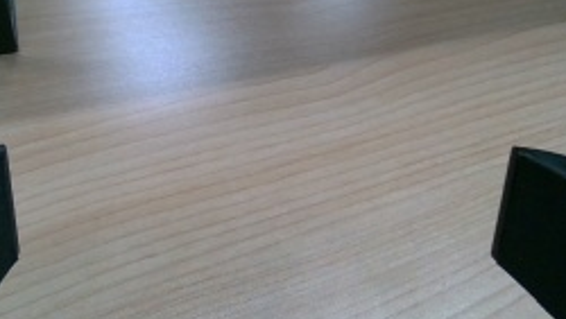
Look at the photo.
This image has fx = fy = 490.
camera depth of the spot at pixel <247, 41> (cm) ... 26.0
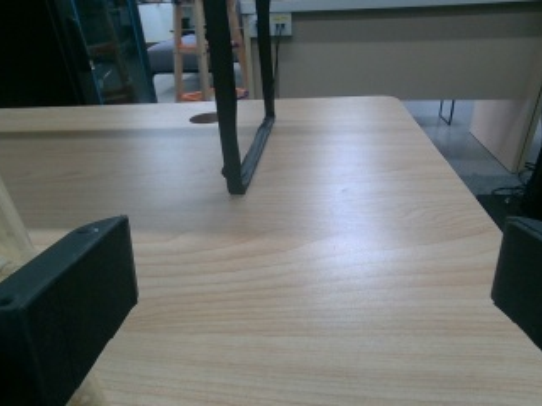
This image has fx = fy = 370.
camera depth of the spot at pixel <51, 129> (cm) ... 50.0
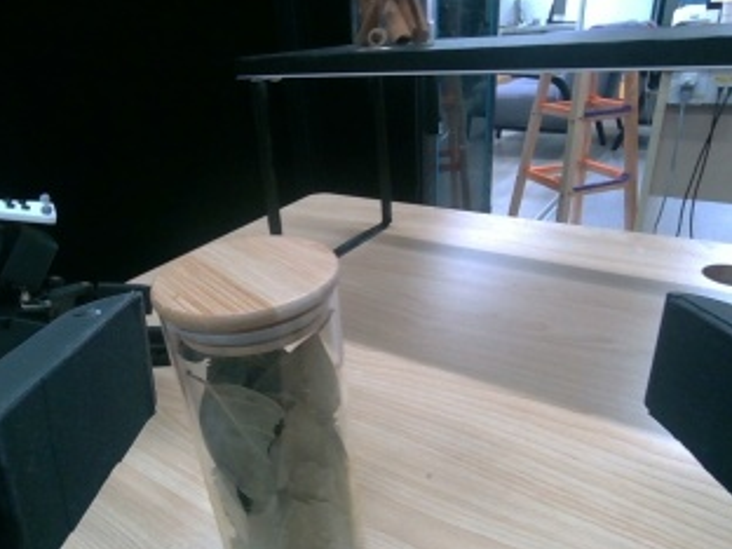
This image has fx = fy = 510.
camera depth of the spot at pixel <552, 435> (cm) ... 29.0
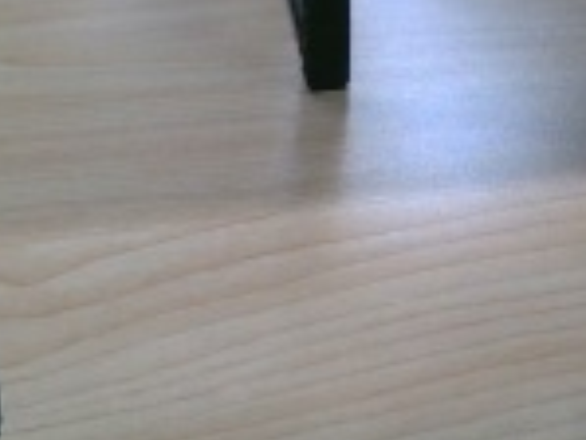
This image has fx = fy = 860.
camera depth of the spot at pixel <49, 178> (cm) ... 24.3
